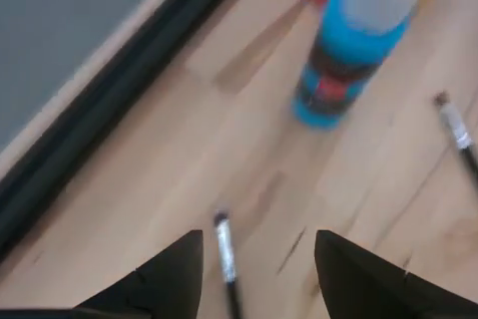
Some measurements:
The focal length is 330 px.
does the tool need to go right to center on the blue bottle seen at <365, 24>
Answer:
Yes
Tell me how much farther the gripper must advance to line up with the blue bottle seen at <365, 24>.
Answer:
About 0.041m
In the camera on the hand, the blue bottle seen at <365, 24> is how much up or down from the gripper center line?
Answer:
0.071m up
